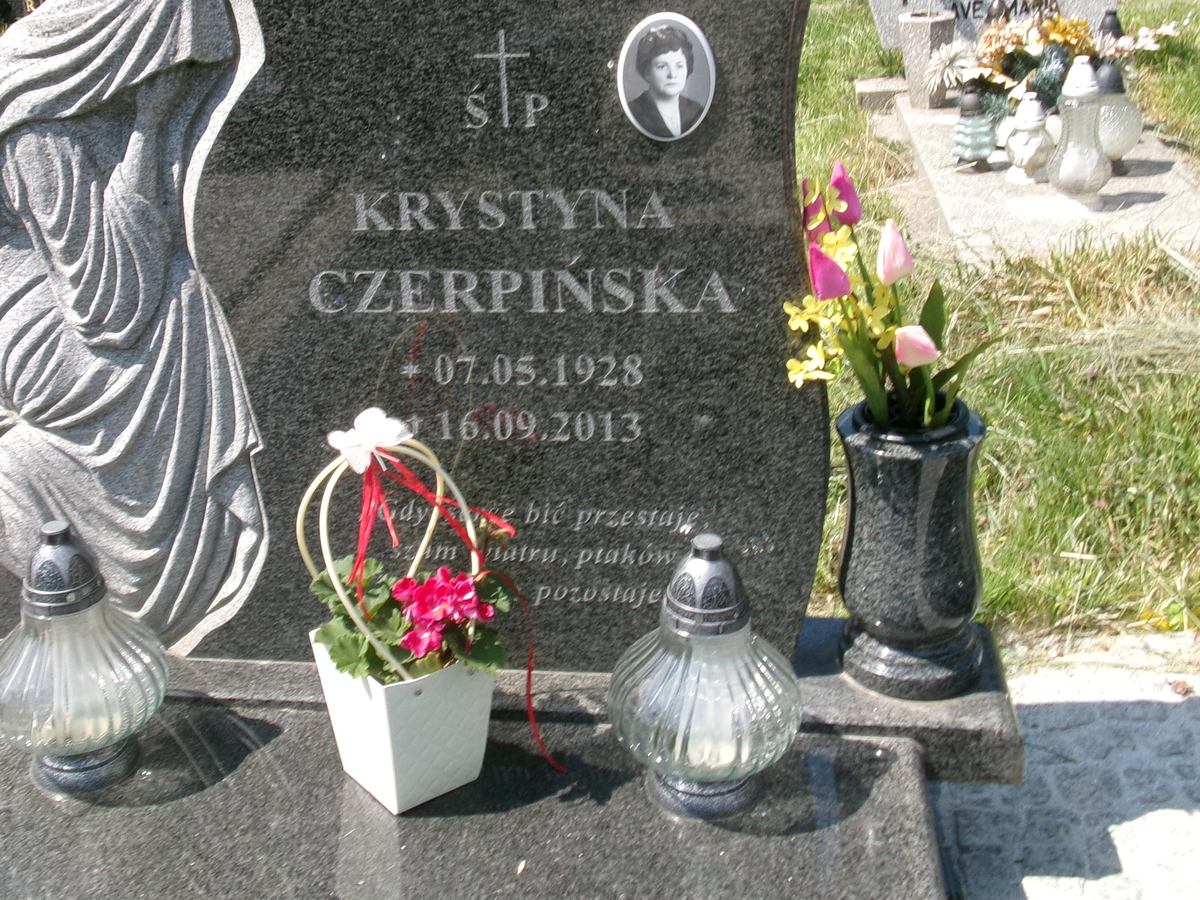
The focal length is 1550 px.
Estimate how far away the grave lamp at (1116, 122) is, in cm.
375.0
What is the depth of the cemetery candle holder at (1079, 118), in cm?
327.2
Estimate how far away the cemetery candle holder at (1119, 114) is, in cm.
375.0
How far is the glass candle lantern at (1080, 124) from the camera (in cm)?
327.2
